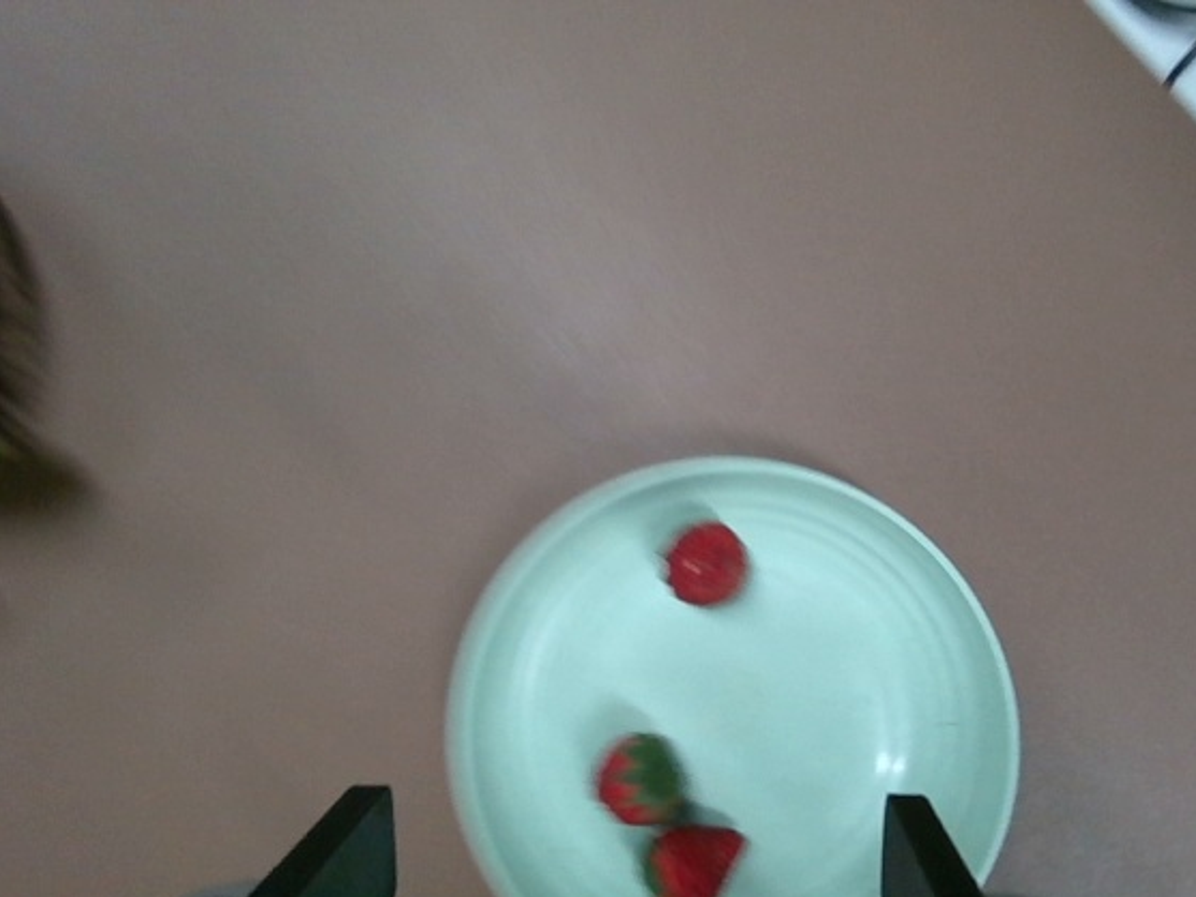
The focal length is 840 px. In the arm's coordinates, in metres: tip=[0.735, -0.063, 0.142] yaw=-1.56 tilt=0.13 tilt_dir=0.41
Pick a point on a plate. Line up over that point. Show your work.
Plate: at (844, 685)
Where the gripper would land: (685, 700)
Error right in the image ≈ 0.059 m
Error up in the image ≈ 0.004 m
Image right, in the arm's axes = (cos(yaw), sin(yaw)) = (cos(-1.56), sin(-1.56)) = (0.011, -1.000)
Image up, in the arm's axes = (-sin(yaw), cos(yaw)) = (1.000, 0.011)
Move = error right * image right + error up * image up = 0.059 * (0.011, -1.000) + 0.004 * (1.000, 0.011) = (0.005, -0.059) m
New position = tip + move = (0.735, -0.063) + (0.005, -0.059) = (0.740, -0.122) m
Length of the move = sqrt(0.005^2 + (-0.059)^2) = 0.059 m
Lined up already (within 0.02 m)? 0.059 >= 0.02, so no
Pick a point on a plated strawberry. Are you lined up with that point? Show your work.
Plated strawberry: at (707, 559)
Where the gripper would land: (685, 700)
Error right in the image ≈ 0.010 m
Error up in the image ≈ 0.053 m
Image right, in the arm's axes = (cos(yaw), sin(yaw)) = (cos(-1.56), sin(-1.56)) = (0.011, -1.000)
Image up, in the arm's axes = (-sin(yaw), cos(yaw)) = (1.000, 0.011)
Move = error right * image right + error up * image up = 0.010 * (0.011, -1.000) + 0.053 * (1.000, 0.011) = (0.053, -0.009) m
New position = tip + move = (0.735, -0.063) + (0.053, -0.009) = (0.788, -0.072) m
Length of the move = sqrt(0.053^2 + (-0.009)^2) = 0.054 m
Lined up (within 0.02 m)? 0.054 >= 0.02, so no
